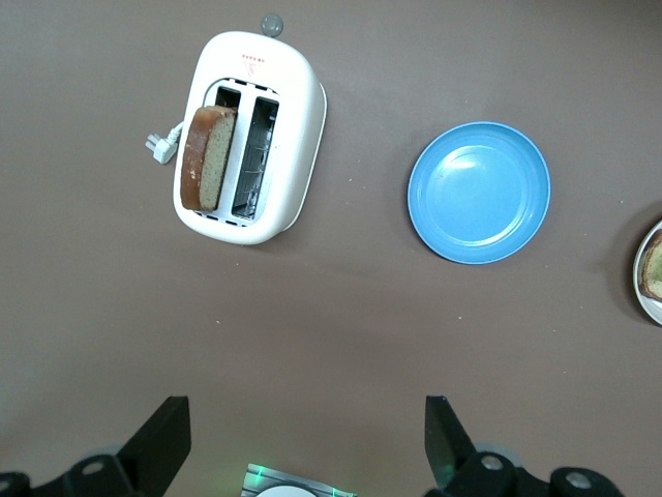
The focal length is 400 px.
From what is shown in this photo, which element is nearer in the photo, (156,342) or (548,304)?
(548,304)

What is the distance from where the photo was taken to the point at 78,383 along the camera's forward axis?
2.211 ft

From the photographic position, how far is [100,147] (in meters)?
0.591

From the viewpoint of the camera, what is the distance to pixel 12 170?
1.983 ft

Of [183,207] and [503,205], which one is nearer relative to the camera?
[183,207]

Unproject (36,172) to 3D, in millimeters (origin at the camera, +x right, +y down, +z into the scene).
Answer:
(-453, -122, 604)

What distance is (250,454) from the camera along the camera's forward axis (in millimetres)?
686

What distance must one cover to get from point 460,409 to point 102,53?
76.4 centimetres

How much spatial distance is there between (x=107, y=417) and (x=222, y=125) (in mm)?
579

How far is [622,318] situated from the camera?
60.8 centimetres

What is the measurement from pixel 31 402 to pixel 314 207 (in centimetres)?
59.8

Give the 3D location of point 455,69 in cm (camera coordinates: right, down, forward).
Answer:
(16.7, -25.2, 54.8)

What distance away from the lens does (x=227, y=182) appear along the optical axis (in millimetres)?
433

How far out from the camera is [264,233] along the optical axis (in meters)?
0.443

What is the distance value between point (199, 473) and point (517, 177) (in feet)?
2.346

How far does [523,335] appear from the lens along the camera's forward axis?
620 mm

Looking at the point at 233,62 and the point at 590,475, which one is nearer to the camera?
the point at 590,475

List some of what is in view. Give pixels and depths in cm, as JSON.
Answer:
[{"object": "white toaster", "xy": [297, 123], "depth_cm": 42.0}, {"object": "blue plate", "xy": [480, 192], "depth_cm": 57.2}]
